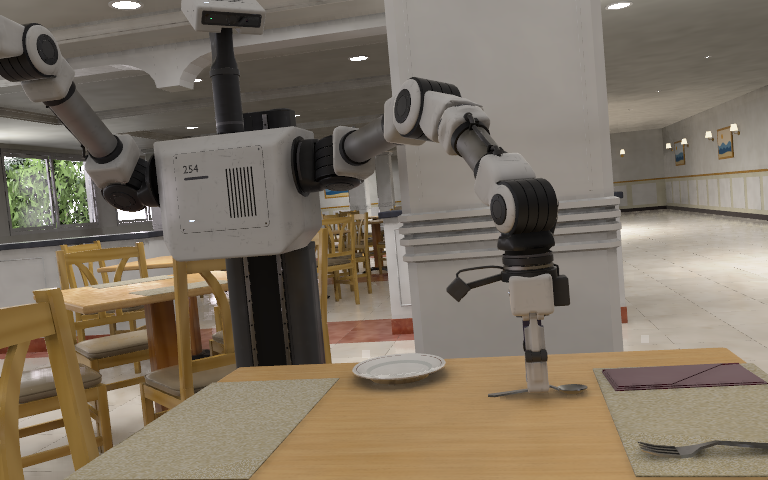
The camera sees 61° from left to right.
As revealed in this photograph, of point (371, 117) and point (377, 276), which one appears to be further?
point (371, 117)

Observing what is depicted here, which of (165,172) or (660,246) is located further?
(660,246)

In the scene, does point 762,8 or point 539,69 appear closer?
point 539,69

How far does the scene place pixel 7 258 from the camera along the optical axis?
5.605m

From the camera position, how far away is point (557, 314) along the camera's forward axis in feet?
4.387

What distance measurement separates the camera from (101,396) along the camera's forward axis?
8.038 feet

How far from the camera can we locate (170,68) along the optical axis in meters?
5.329

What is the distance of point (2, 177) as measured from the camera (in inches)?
420.98

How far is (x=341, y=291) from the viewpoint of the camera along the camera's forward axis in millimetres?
7800

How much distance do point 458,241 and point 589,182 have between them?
0.284 meters

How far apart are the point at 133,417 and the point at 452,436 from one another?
3.155 meters

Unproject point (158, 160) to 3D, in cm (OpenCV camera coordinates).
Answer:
(-49.1, -17.3, 143.2)

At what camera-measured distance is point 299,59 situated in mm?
6775

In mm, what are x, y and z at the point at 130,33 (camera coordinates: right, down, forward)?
(-1903, -1550, 4935)

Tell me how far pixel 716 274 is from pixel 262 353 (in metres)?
6.122

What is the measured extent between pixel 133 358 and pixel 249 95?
19.190ft

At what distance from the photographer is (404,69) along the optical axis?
135.7 cm

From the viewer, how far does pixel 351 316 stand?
5.993 metres

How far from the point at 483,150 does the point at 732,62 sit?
1004.6 centimetres

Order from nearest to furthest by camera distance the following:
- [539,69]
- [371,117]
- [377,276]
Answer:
[539,69], [377,276], [371,117]

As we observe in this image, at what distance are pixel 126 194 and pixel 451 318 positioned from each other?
76.1 centimetres

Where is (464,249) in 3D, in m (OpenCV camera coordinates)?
(0.167, 0.020, 1.361)

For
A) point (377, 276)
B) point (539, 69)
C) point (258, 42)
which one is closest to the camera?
point (539, 69)
